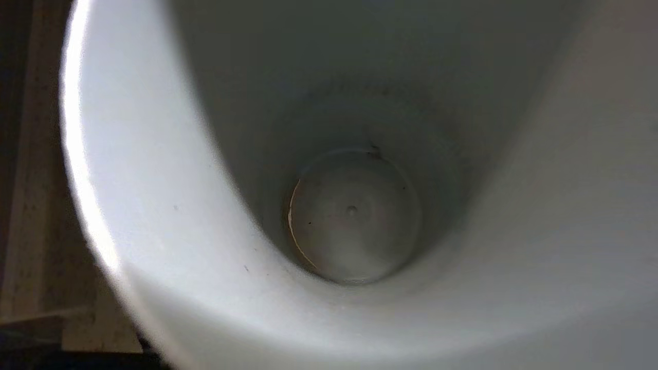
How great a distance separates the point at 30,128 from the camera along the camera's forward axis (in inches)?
7.48

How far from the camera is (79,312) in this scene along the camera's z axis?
0.20 meters

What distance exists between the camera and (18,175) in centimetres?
17.9

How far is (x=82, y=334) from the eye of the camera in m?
0.20

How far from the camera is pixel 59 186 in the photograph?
200 mm

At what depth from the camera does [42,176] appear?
0.629ft

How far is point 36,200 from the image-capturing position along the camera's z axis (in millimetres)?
186

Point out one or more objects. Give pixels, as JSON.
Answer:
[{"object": "cup", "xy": [354, 216]}]
